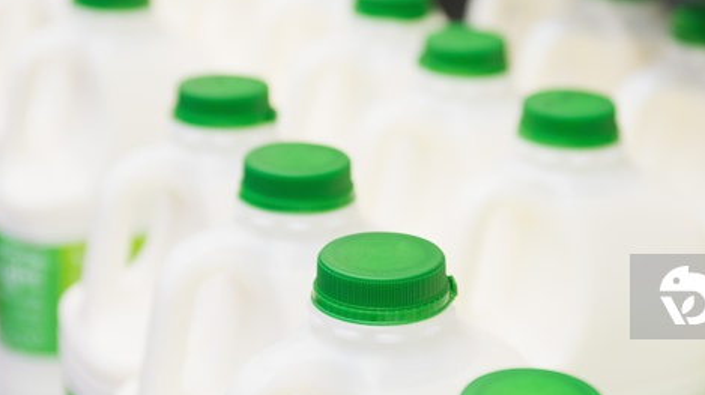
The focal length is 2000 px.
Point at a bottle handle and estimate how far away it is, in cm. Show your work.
Location: (124, 223)
Opposite edges: (90, 322), (169, 149)
Apparent span = √((169 - 90)² + (322 - 149)²) = 190 px
Actual span ≈ 7.3 cm
Depth = focal length × actual span / apparent span = 2000 × 7.3 / 190 = 76.8 cm
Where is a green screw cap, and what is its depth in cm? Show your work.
Location: (382, 280)
Opposite edges: (316, 278), (454, 283)
Apparent span = √((454 - 316)² + (283 - 278)²) = 138 px
Actual span ≈ 4.2 cm
Depth = focal length × actual span / apparent span = 2000 × 4.2 / 138 = 60.9 cm
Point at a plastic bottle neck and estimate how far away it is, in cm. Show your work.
Location: (381, 332)
Opposite edges: (313, 331), (454, 326)
Apparent span = √((454 - 313)² + (331 - 326)²) = 141 px
Actual span ≈ 4.3 cm
Depth = focal length × actual span / apparent span = 2000 × 4.3 / 141 = 61.0 cm
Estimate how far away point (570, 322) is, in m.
0.691
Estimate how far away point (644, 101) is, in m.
0.823
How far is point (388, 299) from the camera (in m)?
0.609
